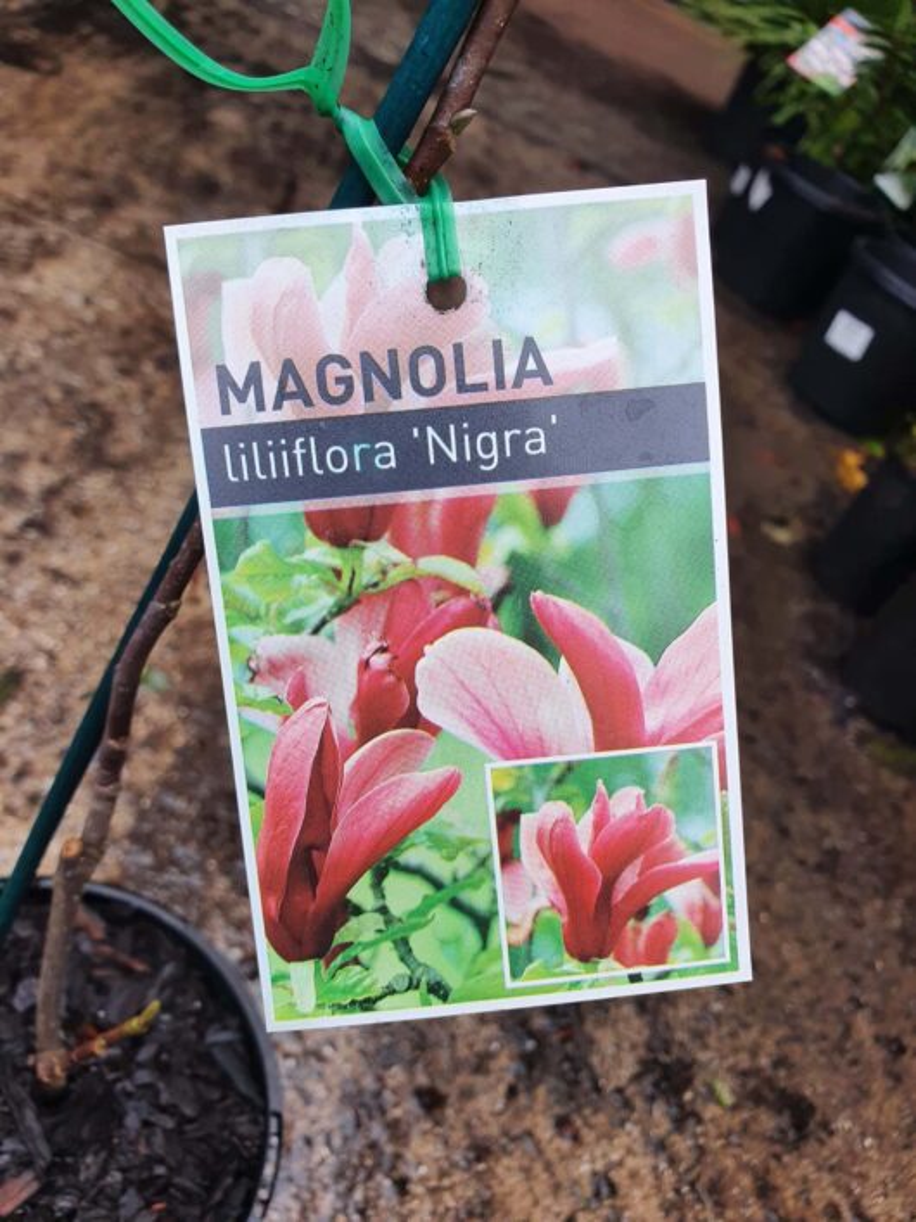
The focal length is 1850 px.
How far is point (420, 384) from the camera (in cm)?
31.6
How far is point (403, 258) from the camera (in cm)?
31.0
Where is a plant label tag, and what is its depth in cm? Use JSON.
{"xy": [470, 598], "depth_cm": 32.8}
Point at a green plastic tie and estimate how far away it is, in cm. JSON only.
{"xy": [405, 192], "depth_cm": 30.9}
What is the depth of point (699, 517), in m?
0.326
